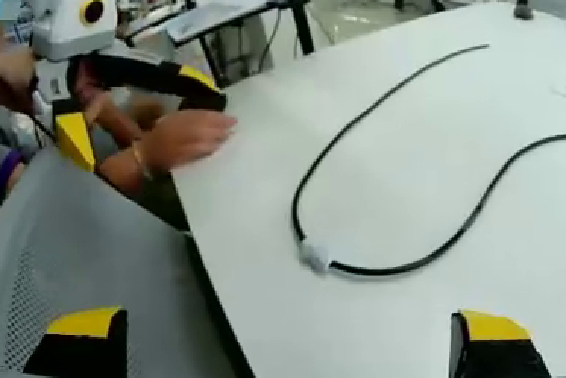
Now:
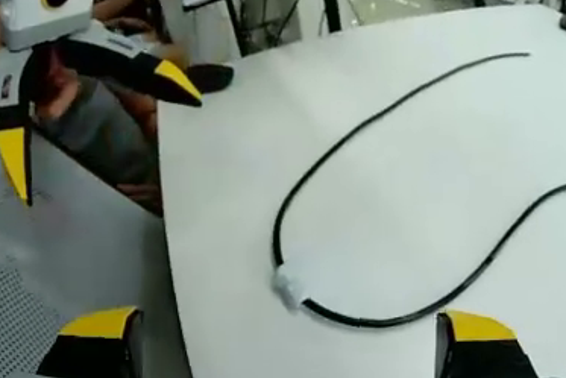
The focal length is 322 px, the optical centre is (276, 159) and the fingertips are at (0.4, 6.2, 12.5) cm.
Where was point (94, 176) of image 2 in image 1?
[115, 191]
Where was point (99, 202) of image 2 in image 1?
[124, 212]
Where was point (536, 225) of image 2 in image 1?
[516, 176]
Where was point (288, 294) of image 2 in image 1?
[316, 262]
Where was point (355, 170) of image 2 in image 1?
[352, 159]
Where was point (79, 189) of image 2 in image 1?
[104, 201]
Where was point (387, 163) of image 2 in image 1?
[377, 150]
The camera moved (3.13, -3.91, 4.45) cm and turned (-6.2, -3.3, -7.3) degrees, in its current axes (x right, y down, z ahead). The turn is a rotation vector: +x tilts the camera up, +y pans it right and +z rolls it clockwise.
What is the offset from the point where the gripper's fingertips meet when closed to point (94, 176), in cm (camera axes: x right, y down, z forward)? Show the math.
Match in image 1: (115, 191)
Lens distortion: too large to triangulate
Estimated depth ≈ 30.3 cm
Right of the camera ≈ -19.3 cm
Down from the camera ≈ 1.8 cm
From the fingertips = (right, down, depth) - fingertips = (-19.3, 1.8, 30.3) - (0.4, 6.2, 12.5) = (-19.7, -4.4, 17.8) cm
Between the fingers? no
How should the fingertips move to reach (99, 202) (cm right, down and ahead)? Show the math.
Match in image 1: (124, 212)
Lens distortion: too large to triangulate
Estimated depth ≈ 29.0 cm
Right of the camera ≈ -18.0 cm
Down from the camera ≈ 4.4 cm
From the fingertips = (right, down, depth) - fingertips = (-18.0, 4.4, 29.0) - (0.4, 6.2, 12.5) = (-18.4, -1.8, 16.5) cm
Between the fingers? no
